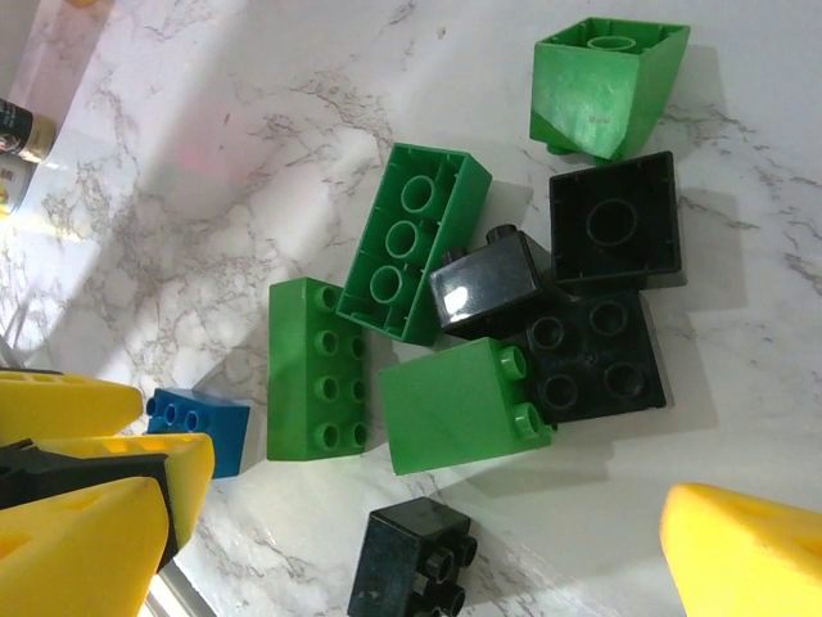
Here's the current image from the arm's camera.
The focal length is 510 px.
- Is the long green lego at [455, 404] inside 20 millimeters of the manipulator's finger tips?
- No
